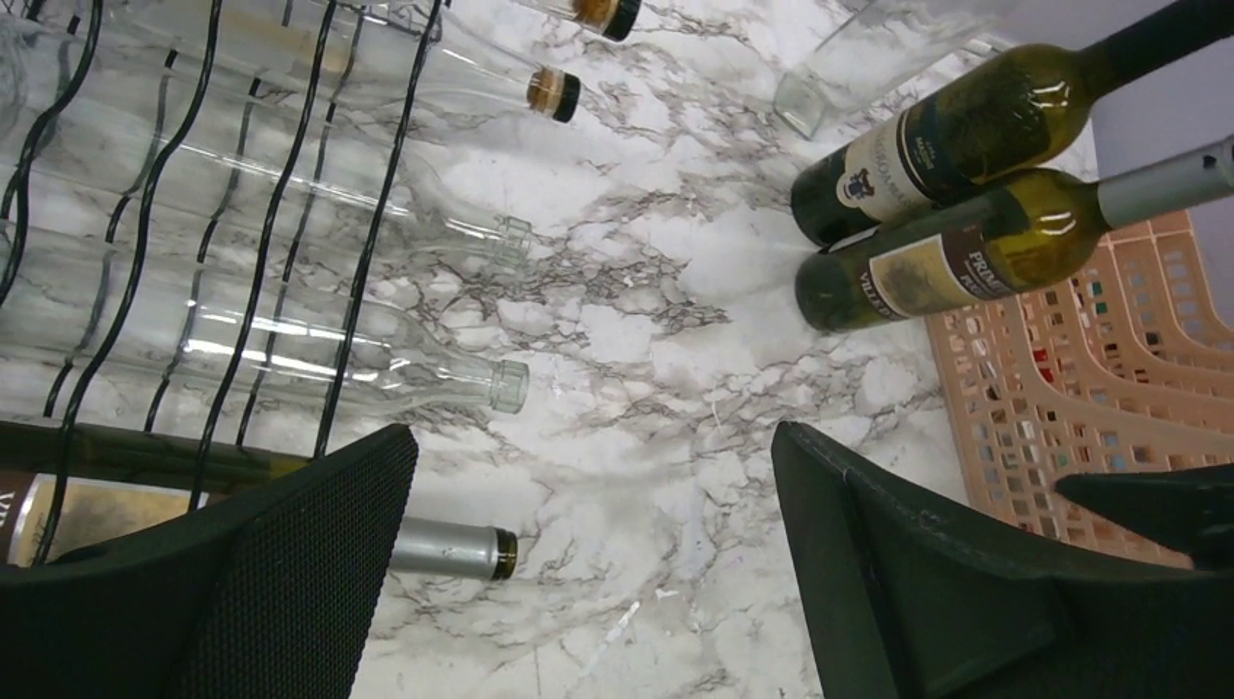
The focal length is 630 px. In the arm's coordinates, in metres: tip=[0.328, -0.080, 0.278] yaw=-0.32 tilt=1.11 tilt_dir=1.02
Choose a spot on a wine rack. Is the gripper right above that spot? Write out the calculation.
Wine rack: pixel (66, 392)
Going straight down, the gripper lands at: (423, 463)
Error right in the image: about -0.175 m
Error up in the image: about 0.034 m
Image right, in the arm's axes = (cos(yaw), sin(yaw)) = (cos(-0.32), sin(-0.32)) = (0.949, -0.315)
Image up, in the arm's axes = (-sin(yaw), cos(yaw)) = (0.315, 0.949)
Move = error right * image right + error up * image up = -0.175 * (0.949, -0.315) + 0.034 * (0.315, 0.949) = (-0.155, 0.087) m
Goal = tip + move = (0.328, -0.080) + (-0.155, 0.087) = (0.173, 0.007) m
Distance to move = sqrt((-0.155)^2 + 0.087^2) = 0.178 m
Lined up (within 0.02 m)? 0.178 >= 0.02, so no
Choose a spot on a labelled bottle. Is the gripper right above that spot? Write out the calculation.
Labelled bottle: pixel (486, 80)
Going straight down, the gripper lands at: (423, 463)
Error right in the image: about 0.026 m
Error up in the image: about 0.261 m
Image right, in the arm's axes = (cos(yaw), sin(yaw)) = (cos(-0.32), sin(-0.32)) = (0.949, -0.315)
Image up, in the arm's axes = (-sin(yaw), cos(yaw)) = (0.315, 0.949)
Move = error right * image right + error up * image up = 0.026 * (0.949, -0.315) + 0.261 * (0.315, 0.949) = (0.107, 0.239) m
Goal = tip + move = (0.328, -0.080) + (0.107, 0.239) = (0.435, 0.159) m
Distance to move = sqrt(0.107^2 + 0.239^2) = 0.262 m
Lined up (within 0.02 m)? 0.262 >= 0.02, so no
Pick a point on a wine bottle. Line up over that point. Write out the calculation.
Wine bottle: pixel (1004, 117)
Going straight down, the gripper lands at: (423, 463)
Error right in the image: about 0.299 m
Error up in the image: about 0.203 m
Image right, in the arm's axes = (cos(yaw), sin(yaw)) = (cos(-0.32), sin(-0.32)) = (0.949, -0.315)
Image up, in the arm's axes = (-sin(yaw), cos(yaw)) = (0.315, 0.949)
Move = error right * image right + error up * image up = 0.299 * (0.949, -0.315) + 0.203 * (0.315, 0.949) = (0.348, 0.098) m
Goal = tip + move = (0.328, -0.080) + (0.348, 0.098) = (0.676, 0.018) m
Distance to move = sqrt(0.348^2 + 0.098^2) = 0.362 m
Lined up before the move (within 0.02 m)? 0.362 >= 0.02, so no
